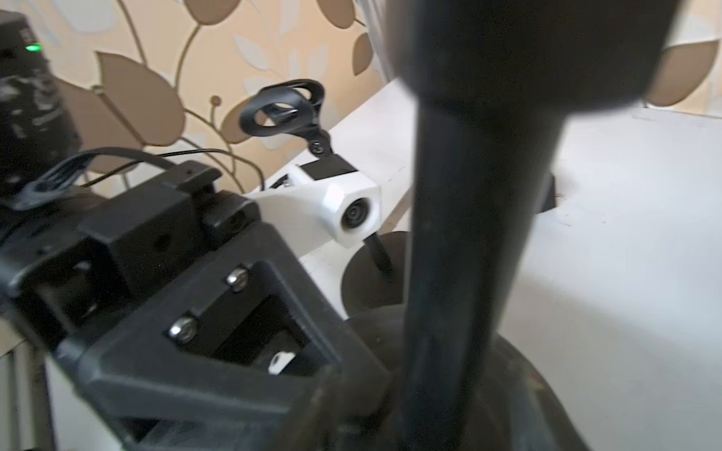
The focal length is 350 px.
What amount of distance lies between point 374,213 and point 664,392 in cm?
24.2

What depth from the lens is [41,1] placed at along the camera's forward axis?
457mm

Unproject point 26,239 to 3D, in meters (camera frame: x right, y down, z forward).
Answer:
(-0.113, 0.003, 0.142)

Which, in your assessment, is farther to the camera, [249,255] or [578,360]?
[578,360]

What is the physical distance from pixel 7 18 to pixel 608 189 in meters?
0.464

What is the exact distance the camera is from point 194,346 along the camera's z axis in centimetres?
13.2

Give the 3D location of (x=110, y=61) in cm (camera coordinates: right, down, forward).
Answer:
(-33.2, -20.9, 51.2)

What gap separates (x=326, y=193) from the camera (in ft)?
0.700

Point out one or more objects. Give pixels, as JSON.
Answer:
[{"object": "pole", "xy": [477, 206]}]

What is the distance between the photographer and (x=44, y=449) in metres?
0.433

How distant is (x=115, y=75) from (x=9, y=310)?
497mm

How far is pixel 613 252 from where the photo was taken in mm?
308

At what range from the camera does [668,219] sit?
1.000 feet

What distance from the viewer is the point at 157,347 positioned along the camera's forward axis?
4.89 inches

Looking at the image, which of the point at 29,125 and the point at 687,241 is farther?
the point at 687,241

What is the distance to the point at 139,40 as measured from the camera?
1.702 feet

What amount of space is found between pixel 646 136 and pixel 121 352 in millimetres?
516

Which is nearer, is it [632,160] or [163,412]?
[163,412]
